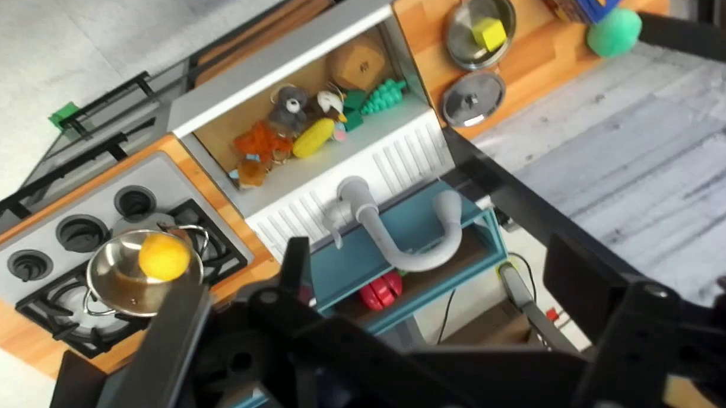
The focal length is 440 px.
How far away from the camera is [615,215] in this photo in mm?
480

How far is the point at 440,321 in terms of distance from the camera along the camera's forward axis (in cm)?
166.7

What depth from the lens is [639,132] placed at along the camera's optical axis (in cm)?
54.9

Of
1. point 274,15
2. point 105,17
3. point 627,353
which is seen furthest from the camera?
point 105,17

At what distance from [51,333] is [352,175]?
0.481m

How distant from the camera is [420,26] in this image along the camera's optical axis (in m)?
0.559

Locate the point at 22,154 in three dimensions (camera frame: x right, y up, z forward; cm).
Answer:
(-93.1, 13.6, 118.5)

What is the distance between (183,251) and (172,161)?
11.8 cm

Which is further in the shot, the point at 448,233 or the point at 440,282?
the point at 440,282

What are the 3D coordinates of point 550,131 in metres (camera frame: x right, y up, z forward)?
(0.265, 0.103, 0.619)

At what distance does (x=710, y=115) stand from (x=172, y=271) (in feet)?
2.221

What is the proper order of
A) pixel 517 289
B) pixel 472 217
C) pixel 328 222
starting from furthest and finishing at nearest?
pixel 517 289 > pixel 328 222 > pixel 472 217

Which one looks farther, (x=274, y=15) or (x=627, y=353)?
(x=274, y=15)

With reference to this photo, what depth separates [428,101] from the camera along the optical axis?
24.81 inches

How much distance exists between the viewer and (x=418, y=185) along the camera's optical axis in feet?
2.268

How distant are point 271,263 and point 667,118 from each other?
22.68 inches

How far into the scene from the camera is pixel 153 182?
21.94 inches

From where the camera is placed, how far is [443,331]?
170.1 cm

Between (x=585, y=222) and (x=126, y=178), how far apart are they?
0.549 meters

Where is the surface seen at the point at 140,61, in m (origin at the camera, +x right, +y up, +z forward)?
(-0.591, 0.381, 1.156)

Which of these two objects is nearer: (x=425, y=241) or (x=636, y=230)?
(x=636, y=230)

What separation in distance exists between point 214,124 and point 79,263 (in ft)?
0.847

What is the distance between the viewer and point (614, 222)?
475 mm
